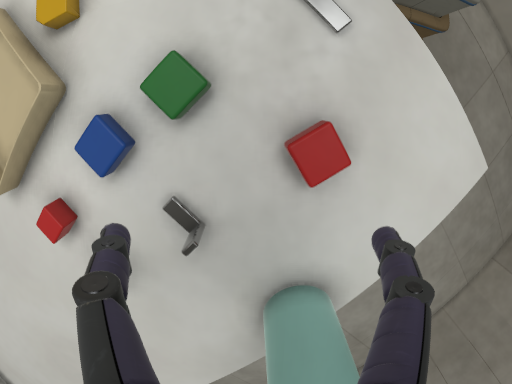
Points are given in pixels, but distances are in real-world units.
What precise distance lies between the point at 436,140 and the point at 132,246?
404 millimetres

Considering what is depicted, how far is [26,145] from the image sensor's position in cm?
23.2

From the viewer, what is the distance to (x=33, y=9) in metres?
0.198

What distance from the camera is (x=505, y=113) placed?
1081 mm

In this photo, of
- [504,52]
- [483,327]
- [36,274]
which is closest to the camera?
[36,274]

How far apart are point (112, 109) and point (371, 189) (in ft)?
1.010

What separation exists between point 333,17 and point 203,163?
208 mm

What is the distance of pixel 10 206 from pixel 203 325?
0.358m

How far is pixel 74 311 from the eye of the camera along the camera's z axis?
343 mm

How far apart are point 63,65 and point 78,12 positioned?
67mm

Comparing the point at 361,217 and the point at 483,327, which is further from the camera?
the point at 483,327

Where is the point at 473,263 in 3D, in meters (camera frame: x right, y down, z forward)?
(1.599, 0.526, 1.413)

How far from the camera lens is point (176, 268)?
0.313 m

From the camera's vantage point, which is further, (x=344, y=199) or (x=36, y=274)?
(x=36, y=274)

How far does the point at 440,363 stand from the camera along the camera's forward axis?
1.202 m

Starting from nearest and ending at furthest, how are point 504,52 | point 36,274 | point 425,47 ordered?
point 425,47 → point 36,274 → point 504,52

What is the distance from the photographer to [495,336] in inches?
39.47

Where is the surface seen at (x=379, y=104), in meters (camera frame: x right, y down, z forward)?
(0.136, -0.096, 0.255)

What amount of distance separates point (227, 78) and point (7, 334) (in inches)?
31.63

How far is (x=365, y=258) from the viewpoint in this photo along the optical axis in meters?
0.315

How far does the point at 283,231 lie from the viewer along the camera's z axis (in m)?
0.299

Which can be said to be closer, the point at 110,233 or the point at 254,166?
the point at 110,233

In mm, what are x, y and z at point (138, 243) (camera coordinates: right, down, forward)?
(-147, 64, 301)
